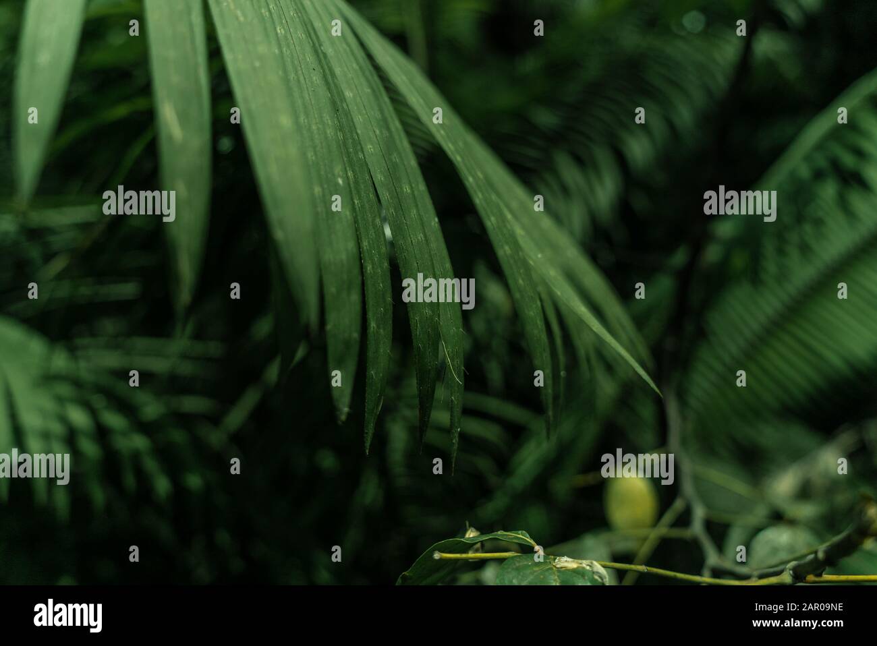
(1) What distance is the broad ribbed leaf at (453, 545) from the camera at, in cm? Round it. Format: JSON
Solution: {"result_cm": 58}
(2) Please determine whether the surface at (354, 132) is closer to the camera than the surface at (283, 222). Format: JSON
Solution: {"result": false}
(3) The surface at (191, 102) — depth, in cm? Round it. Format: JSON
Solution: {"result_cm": 41}
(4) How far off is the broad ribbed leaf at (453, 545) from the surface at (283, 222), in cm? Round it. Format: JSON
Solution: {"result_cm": 27}
